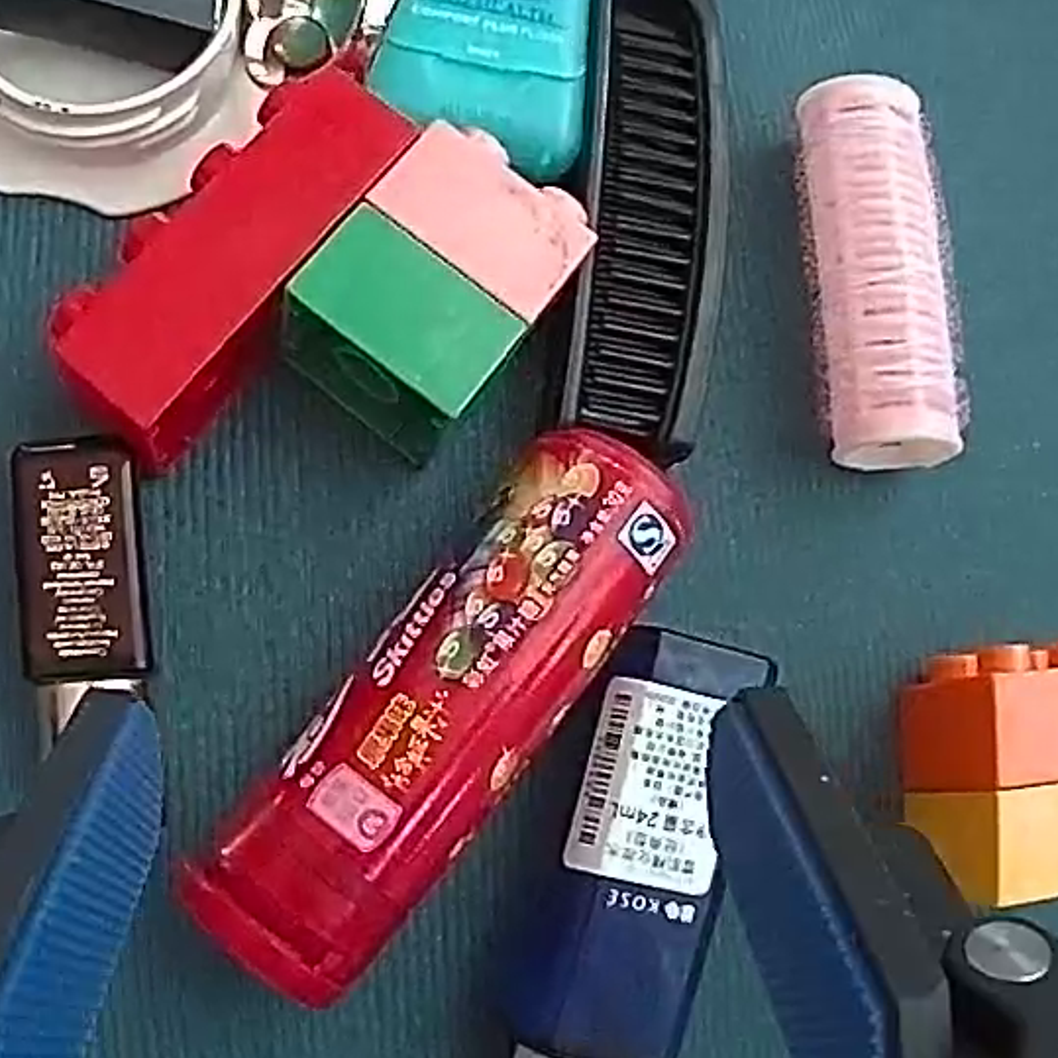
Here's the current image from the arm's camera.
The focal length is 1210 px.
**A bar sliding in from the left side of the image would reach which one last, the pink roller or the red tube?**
the pink roller

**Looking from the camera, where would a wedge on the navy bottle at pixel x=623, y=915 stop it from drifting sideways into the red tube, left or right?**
left

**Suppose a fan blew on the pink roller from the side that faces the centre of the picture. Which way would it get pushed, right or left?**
right

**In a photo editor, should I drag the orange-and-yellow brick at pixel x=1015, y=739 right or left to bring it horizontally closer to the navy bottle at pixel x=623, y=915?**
left

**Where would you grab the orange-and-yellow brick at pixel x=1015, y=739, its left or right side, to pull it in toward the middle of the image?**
left

